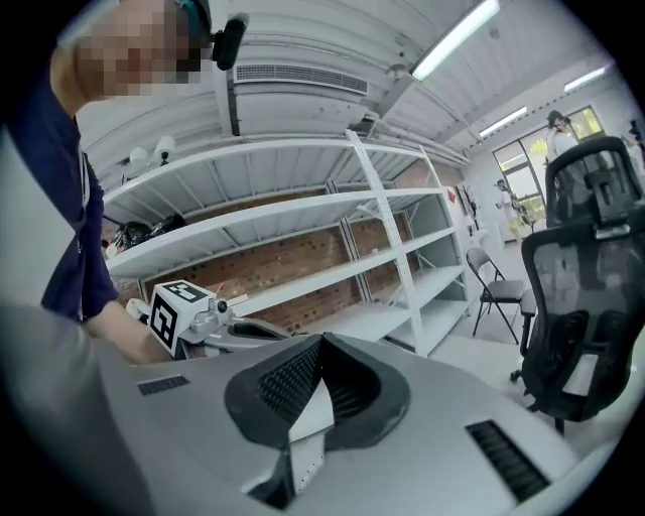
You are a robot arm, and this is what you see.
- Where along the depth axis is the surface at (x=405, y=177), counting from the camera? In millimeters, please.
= 2035
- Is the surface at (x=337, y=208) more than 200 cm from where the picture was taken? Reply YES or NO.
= NO
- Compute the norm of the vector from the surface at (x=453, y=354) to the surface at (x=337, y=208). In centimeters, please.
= 155.8
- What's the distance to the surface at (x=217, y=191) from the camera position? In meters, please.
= 0.981
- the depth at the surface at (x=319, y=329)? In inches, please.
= 44.0
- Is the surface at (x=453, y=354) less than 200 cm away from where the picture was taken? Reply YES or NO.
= YES
